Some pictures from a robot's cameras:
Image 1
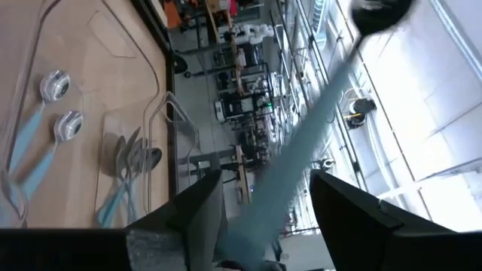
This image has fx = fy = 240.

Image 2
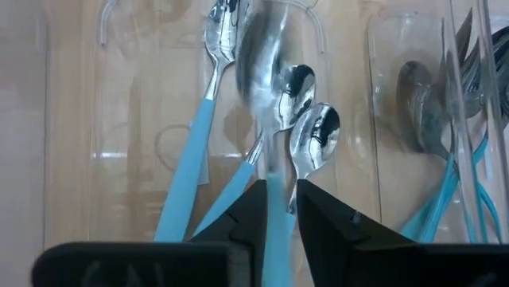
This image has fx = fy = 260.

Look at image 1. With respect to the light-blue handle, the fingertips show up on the right side of the frame.
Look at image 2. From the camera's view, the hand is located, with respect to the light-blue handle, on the right.
